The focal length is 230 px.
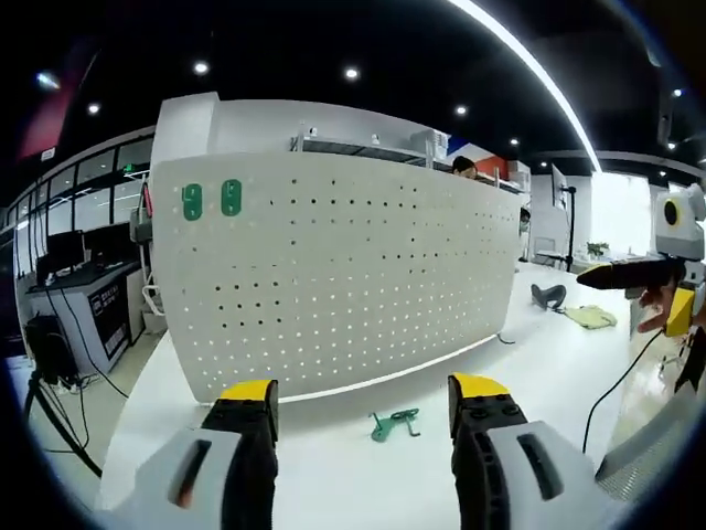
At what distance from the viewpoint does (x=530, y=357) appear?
1.362ft

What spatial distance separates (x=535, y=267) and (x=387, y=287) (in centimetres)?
173.7

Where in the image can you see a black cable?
(617, 383)

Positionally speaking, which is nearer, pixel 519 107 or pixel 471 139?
pixel 519 107

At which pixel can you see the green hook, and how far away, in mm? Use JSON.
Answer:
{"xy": [395, 422], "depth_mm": 293}

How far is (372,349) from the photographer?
0.369m

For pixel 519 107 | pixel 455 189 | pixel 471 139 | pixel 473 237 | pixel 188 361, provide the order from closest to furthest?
1. pixel 188 361
2. pixel 455 189
3. pixel 473 237
4. pixel 519 107
5. pixel 471 139

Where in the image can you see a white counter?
(331, 486)

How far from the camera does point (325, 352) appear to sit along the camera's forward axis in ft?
1.102

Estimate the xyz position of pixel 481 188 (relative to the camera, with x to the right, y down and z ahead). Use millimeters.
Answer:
(241, -161, 394)

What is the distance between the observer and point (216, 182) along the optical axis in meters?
0.227

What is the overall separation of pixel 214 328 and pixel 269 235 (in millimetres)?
147

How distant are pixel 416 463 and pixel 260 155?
17.00 inches

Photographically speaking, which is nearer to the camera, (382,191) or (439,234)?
(382,191)

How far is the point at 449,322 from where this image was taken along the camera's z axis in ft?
1.419

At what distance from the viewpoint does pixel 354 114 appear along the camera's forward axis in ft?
8.449

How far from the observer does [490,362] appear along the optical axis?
42.2 cm

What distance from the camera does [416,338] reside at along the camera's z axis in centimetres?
40.4

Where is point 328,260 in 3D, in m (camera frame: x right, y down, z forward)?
(-0.041, -0.013, 0.306)

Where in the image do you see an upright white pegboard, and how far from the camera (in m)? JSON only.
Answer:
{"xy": [331, 276], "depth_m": 0.313}

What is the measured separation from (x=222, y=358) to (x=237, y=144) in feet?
8.831
